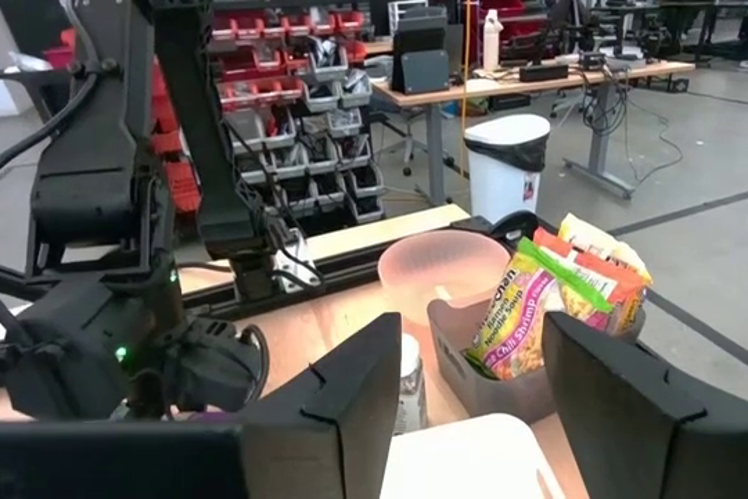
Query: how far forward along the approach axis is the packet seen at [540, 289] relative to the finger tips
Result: That'd be 30.8 cm.
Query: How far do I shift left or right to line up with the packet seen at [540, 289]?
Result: From here, 10.2 cm right.
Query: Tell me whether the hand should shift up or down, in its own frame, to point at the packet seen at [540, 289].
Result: Move the gripper down.
